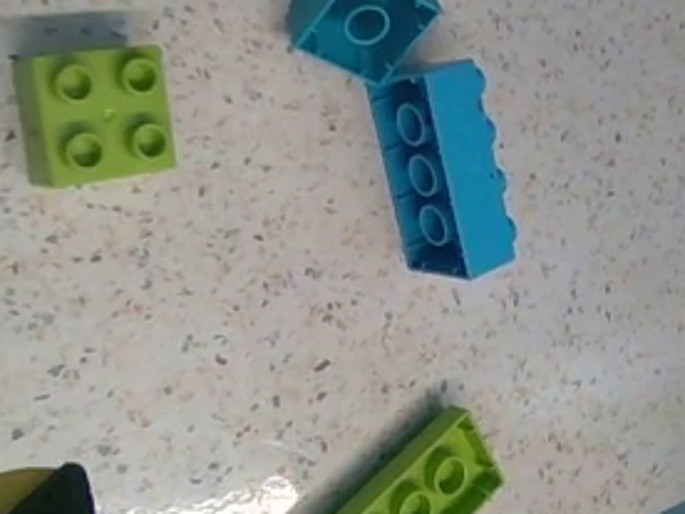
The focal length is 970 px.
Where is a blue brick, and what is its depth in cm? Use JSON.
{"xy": [433, 130], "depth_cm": 28.6}
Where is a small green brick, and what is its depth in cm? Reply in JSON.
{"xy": [98, 117], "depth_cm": 23.3}
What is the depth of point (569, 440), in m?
0.357
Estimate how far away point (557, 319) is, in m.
0.352
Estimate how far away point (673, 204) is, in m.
0.390
